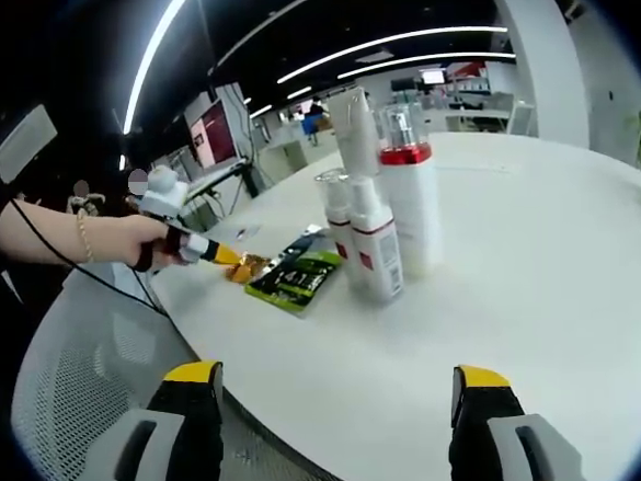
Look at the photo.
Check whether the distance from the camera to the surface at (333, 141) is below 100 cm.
no
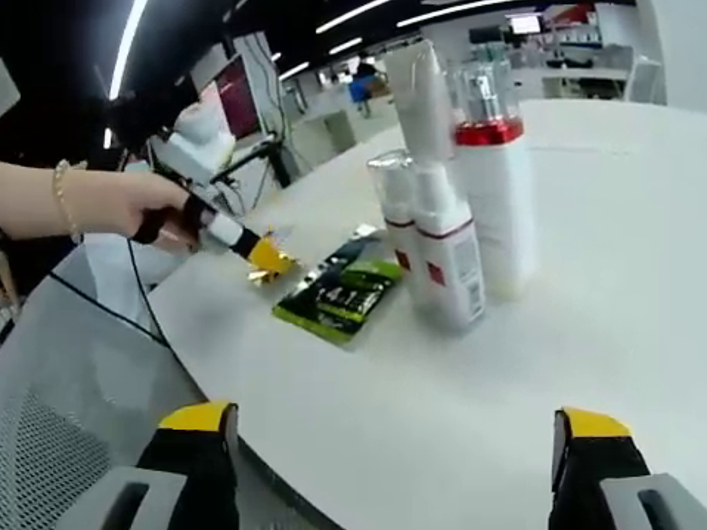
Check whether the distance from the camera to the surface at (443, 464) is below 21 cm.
yes
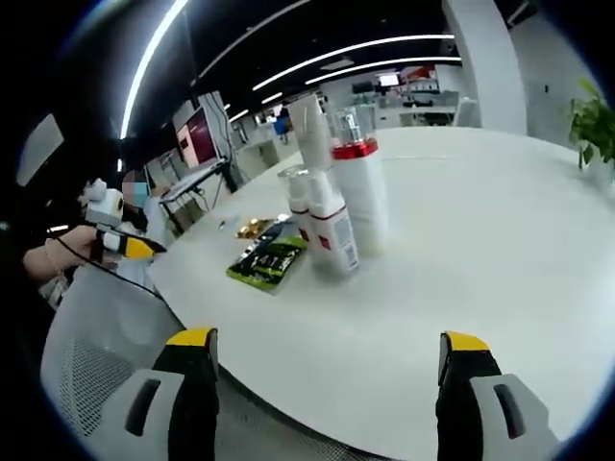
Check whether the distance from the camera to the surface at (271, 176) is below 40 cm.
no
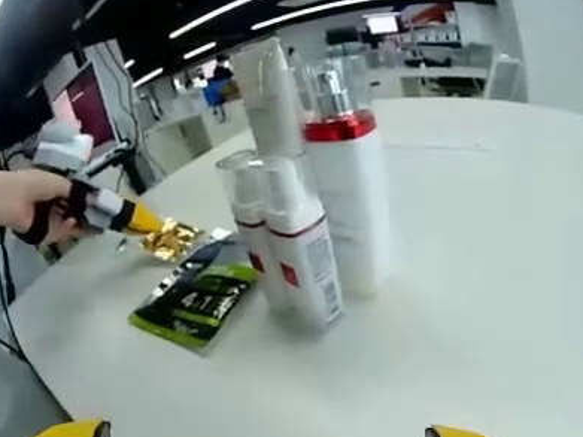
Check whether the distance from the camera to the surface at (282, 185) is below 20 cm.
yes
